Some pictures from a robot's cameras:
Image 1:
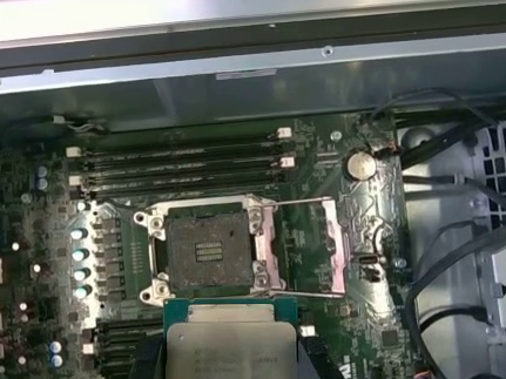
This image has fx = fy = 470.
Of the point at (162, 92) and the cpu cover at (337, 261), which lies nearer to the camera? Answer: The point at (162, 92), it seems.
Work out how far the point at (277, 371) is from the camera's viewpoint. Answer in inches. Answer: 6in from the camera.
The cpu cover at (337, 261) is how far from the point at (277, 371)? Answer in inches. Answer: Somewhere around 7in.
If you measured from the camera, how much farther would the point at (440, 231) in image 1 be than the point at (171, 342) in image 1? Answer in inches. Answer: Just about 8in.
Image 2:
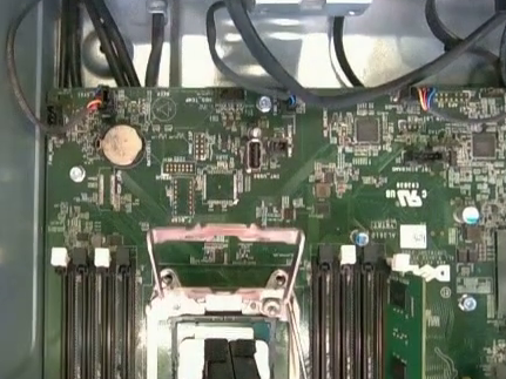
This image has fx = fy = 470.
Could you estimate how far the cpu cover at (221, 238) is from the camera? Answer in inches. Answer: Looks like 9in.
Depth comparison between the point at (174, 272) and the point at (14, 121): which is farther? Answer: The point at (174, 272), I'd say.
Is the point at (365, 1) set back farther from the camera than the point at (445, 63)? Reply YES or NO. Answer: NO
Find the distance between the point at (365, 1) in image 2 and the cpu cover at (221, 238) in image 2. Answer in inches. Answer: Somewhere around 5in.
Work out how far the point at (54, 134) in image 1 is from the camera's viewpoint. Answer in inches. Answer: It's roughly 12in from the lens.
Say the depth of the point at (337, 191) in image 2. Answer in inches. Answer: The camera is 9in from the point at (337, 191) in image 2.
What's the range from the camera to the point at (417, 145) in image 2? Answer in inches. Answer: Around 10in.
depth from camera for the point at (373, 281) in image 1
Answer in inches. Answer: 13in or so.
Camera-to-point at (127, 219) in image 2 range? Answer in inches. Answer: Estimated at 9in.
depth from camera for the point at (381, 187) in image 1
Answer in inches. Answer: Approximately 14in.
